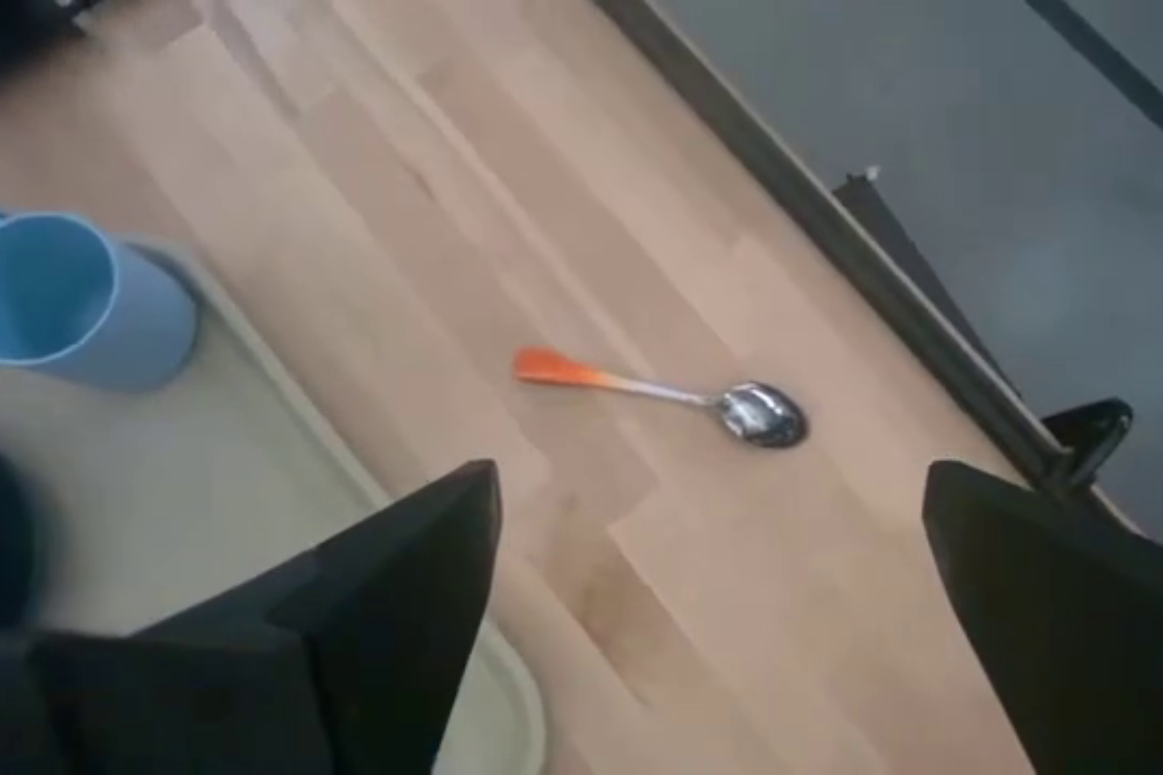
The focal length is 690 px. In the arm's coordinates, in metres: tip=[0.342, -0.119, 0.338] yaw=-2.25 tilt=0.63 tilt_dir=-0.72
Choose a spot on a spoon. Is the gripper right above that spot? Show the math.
Spoon: pixel (668, 397)
Where the gripper would land: (630, 556)
Error right in the picture ≈ 0.025 m
Error up in the picture ≈ 0.104 m
Picture right, in the arm's axes = (cos(yaw), sin(yaw)) = (cos(-2.25), sin(-2.25)) = (-0.628, -0.778)
Picture up, in the arm's axes = (-sin(yaw), cos(yaw)) = (0.778, -0.628)
Move = error right × picture right + error up × picture up = 0.025 × (-0.628, -0.778) + 0.104 × (0.778, -0.628) = (0.065, -0.085) m
New position = tip + move = (0.342, -0.119) + (0.065, -0.085) = (0.407, -0.204) m
Length of the move = √(0.065² + (-0.085)²) = 0.107 m
Lined up (within 0.02 m)? 0.107 ≥ 0.02, so no
